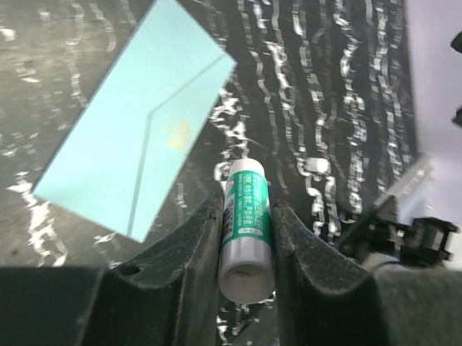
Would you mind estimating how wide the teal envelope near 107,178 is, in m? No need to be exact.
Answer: Somewhere near 0.11 m.
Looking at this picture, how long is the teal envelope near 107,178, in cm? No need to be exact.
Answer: Best guess, 22 cm.
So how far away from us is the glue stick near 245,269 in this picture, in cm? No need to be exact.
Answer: Roughly 11 cm from the viewpoint.
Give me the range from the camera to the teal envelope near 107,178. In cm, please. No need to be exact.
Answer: I'd estimate 32 cm.
